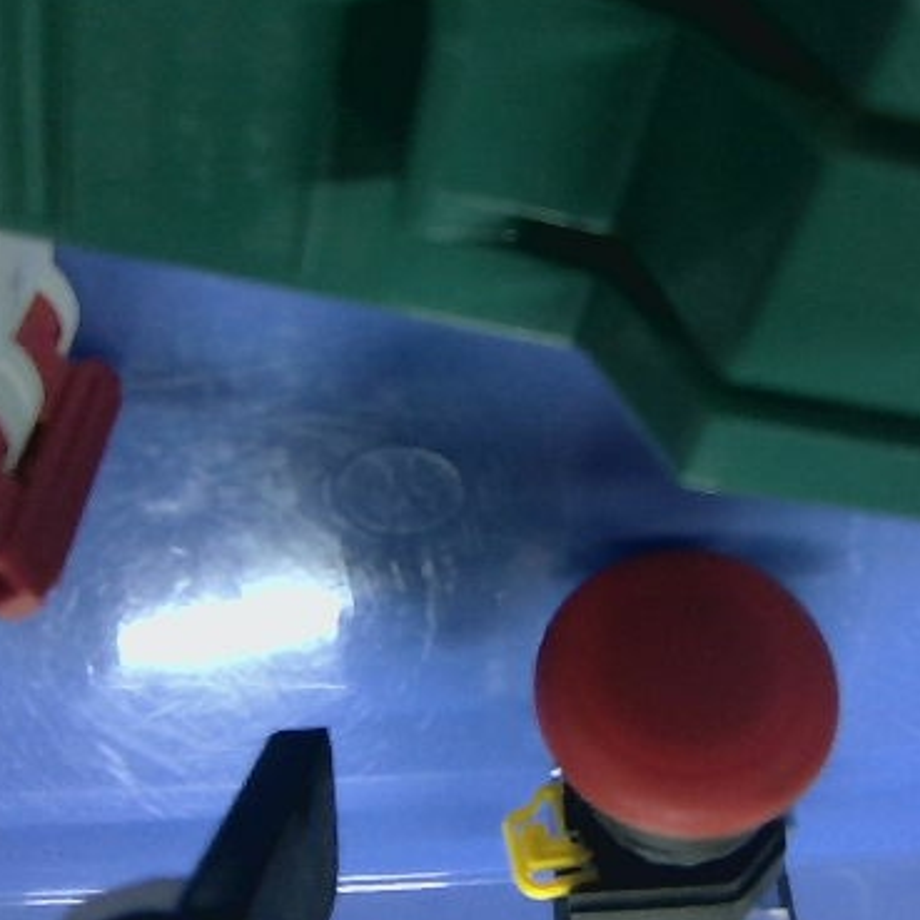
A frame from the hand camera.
Prompt: What's the distance from my viewpoint to the red cap @ <689, 706>?
Response: approximately 140 millimeters

Prompt: Vertically, in the gripper's view, how far is the red cap @ <689, 706> from the jaws' center line?
Response: 14 millimeters up

